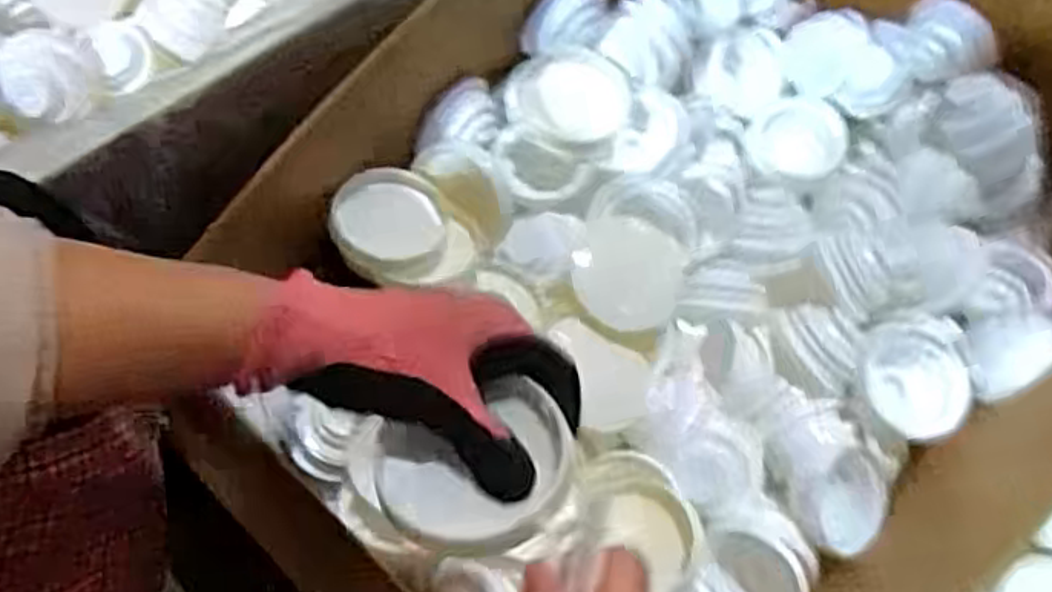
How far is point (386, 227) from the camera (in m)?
0.687
